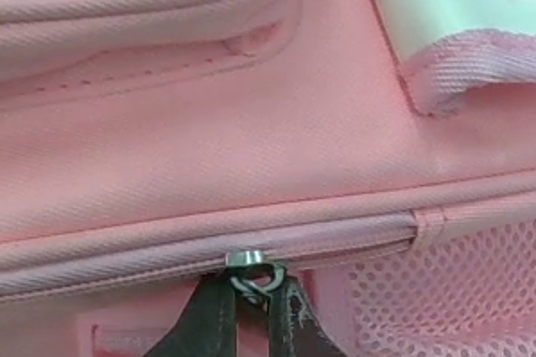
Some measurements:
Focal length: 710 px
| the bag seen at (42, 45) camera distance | 0.105 meters |
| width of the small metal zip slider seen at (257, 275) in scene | 0.011 meters |
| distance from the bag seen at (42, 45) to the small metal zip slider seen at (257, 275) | 0.054 meters |
